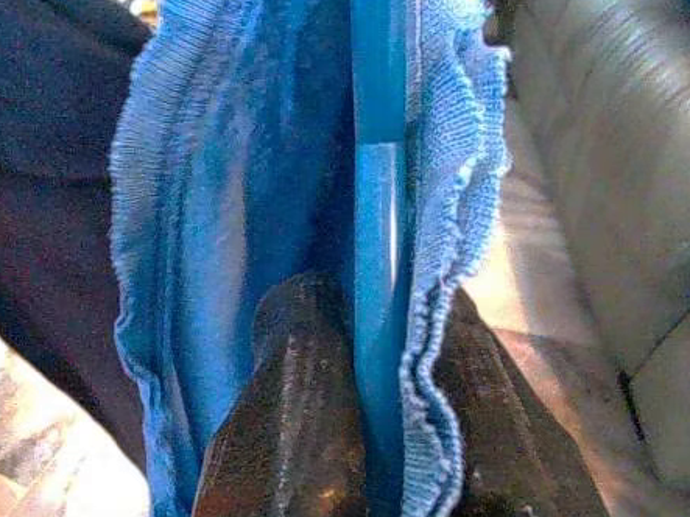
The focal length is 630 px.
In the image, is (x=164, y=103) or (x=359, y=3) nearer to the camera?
(x=359, y=3)

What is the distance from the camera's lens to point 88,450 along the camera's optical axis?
802 millimetres

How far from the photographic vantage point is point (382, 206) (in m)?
0.073

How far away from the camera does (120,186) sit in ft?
0.360

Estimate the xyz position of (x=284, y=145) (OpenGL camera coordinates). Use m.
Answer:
(-0.011, 0.020, -0.113)

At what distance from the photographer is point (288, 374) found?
0.220 feet

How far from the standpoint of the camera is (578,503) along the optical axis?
5.8 cm

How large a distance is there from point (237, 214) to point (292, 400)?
0.058 metres

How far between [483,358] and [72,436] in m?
0.866

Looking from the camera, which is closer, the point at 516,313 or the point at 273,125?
the point at 273,125

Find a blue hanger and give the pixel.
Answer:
(379, 156)

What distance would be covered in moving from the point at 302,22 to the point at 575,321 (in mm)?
956

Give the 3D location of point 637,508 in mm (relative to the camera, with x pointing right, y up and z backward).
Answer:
(372, -319, -797)

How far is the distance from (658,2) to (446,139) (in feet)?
3.080

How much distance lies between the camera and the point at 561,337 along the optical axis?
0.957 meters

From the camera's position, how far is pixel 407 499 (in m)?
0.060

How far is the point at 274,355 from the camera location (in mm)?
71

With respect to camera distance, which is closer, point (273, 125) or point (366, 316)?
point (366, 316)
